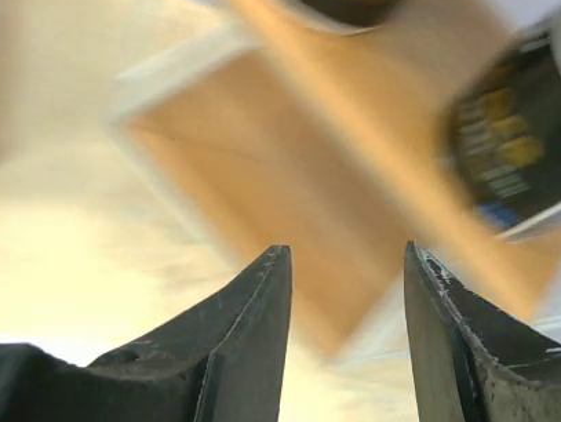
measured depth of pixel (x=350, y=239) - 54.7 cm.
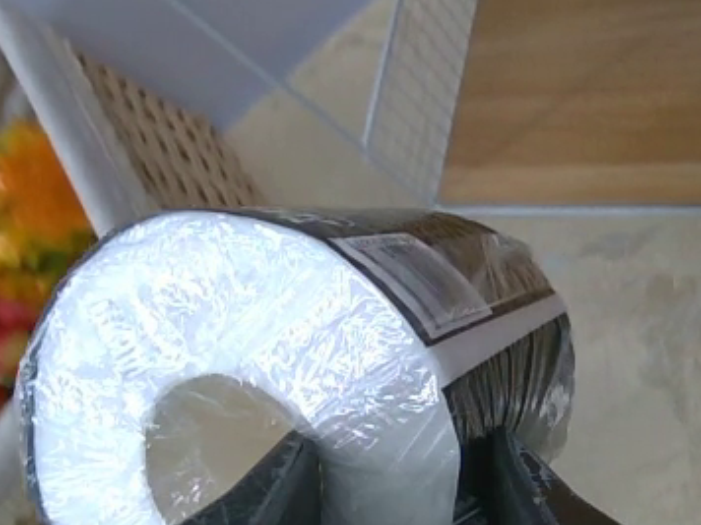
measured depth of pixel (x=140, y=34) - 53.6 cm.
